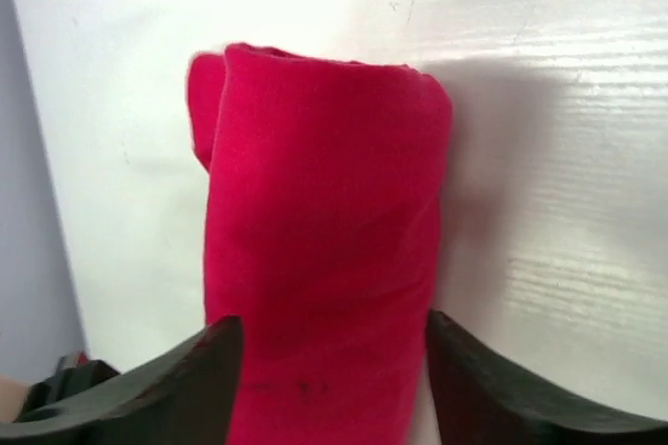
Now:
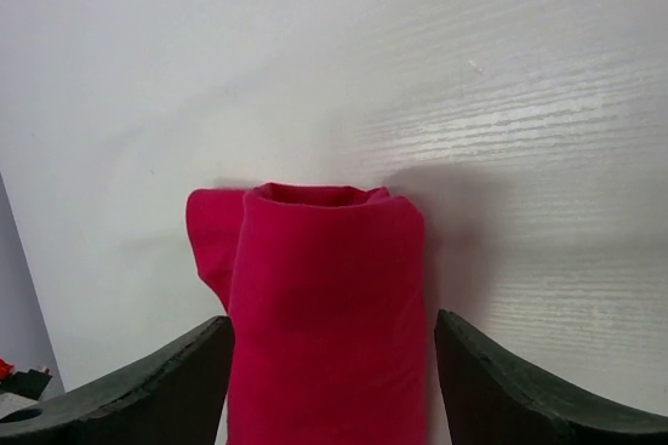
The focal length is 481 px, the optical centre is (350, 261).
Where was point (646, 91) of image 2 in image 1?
out of view
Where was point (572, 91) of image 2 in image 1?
out of view
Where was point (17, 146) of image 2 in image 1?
[35, 41]
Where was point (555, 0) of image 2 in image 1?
out of view
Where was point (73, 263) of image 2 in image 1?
[96, 199]
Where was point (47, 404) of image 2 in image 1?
on the gripper
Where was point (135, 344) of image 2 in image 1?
[168, 311]
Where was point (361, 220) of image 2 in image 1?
moved
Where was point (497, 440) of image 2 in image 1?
on the gripper
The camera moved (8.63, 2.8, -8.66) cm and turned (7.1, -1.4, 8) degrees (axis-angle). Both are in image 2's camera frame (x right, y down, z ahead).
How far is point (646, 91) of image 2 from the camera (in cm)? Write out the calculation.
Match in image 1: out of view, so can't triangulate
Depth by eye ≈ 16.6 cm
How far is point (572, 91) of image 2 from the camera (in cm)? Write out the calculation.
Match in image 1: out of view, so can't triangulate
Depth by eye ≈ 18.1 cm
